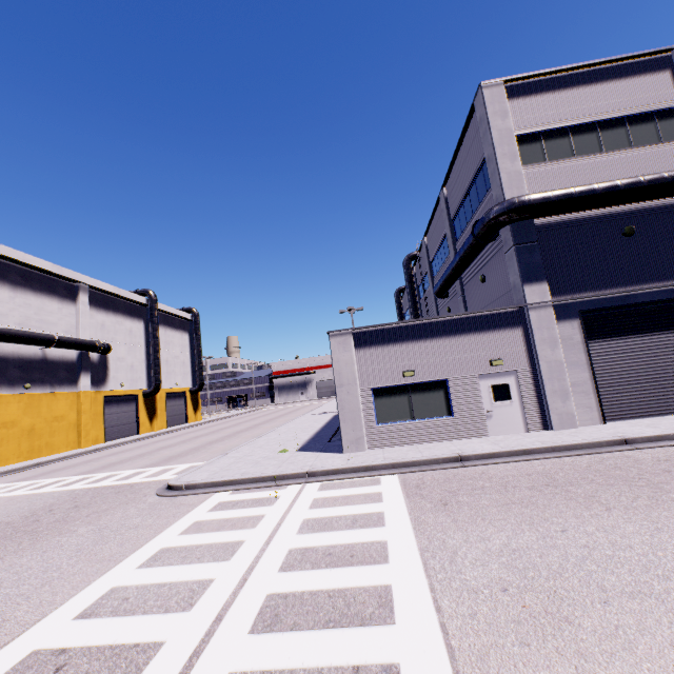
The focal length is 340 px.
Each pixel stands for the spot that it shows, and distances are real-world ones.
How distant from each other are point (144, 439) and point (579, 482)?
3598 centimetres

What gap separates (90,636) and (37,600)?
6.74ft

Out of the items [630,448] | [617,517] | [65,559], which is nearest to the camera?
[617,517]

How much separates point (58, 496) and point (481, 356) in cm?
1768

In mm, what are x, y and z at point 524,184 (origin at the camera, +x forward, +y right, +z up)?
(14055, 7840, 6347)

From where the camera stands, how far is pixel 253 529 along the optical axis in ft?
25.0

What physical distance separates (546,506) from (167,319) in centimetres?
4761

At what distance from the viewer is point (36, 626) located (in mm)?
5004

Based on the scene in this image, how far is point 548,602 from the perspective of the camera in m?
4.17

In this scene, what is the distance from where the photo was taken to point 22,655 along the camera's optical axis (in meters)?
4.40

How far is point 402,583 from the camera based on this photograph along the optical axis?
4.92 meters

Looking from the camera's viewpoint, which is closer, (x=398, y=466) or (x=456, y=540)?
(x=456, y=540)

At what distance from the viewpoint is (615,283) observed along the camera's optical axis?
13398 mm

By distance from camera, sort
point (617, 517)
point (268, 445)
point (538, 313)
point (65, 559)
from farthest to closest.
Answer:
point (268, 445) → point (538, 313) → point (65, 559) → point (617, 517)

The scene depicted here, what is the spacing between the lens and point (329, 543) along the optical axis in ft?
21.2

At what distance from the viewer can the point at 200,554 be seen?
6.68m

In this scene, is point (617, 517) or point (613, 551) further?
point (617, 517)

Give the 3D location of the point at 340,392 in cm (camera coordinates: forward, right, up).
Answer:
(1370, 15, -225)

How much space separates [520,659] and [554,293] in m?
13.3

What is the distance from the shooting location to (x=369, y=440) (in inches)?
534

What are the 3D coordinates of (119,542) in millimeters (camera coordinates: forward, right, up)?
(7797, -5031, -4763)

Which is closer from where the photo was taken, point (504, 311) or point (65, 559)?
point (65, 559)

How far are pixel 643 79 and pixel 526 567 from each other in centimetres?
2000
